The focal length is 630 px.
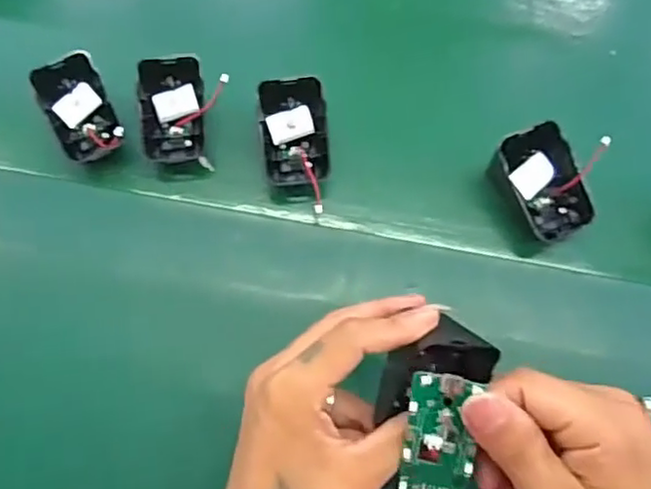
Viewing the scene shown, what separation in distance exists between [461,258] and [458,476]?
148 millimetres

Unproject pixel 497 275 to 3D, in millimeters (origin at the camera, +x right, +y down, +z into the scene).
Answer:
(103, 19, 403)

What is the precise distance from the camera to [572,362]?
0.393 m

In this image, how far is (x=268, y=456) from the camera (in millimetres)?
272

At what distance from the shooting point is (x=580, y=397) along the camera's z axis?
27.1 centimetres

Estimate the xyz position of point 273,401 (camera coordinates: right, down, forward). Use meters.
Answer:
(-0.024, 0.068, 0.273)

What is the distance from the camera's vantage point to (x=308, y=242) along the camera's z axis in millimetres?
399

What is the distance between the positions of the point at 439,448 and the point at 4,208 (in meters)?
0.325

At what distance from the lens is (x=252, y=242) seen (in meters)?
0.409

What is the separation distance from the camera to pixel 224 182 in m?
0.430

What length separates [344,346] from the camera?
277 mm

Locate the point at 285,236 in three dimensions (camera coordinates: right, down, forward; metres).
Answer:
(-0.028, -0.005, 0.405)

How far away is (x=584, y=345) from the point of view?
0.395 meters

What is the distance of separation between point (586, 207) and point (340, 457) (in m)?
0.230

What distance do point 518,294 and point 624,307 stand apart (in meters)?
0.061

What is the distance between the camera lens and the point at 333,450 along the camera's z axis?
27.9 cm
